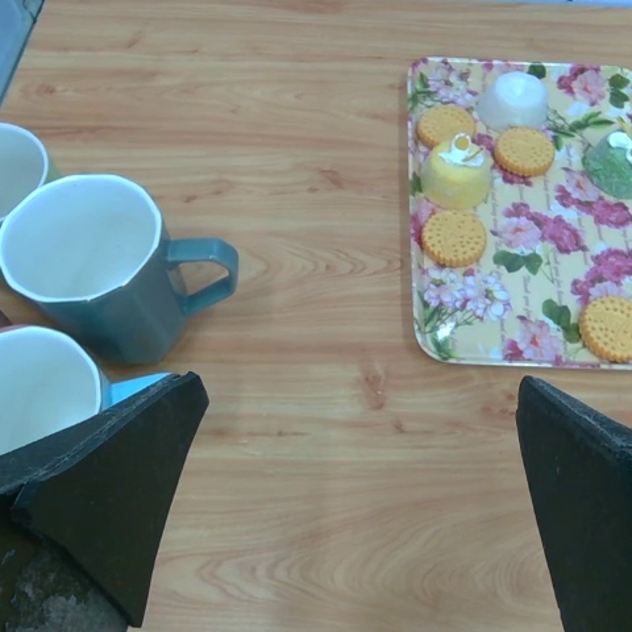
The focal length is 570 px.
Width-wise, the white cake located at (512,105) comes in at 57 mm.
Taking depth into account, the yellow cake located at (457,177) and the floral tray located at (582,246) are 110 mm apart.
A gripper closing on the yellow cake located at (457,177) needs an opening of about 52 mm.
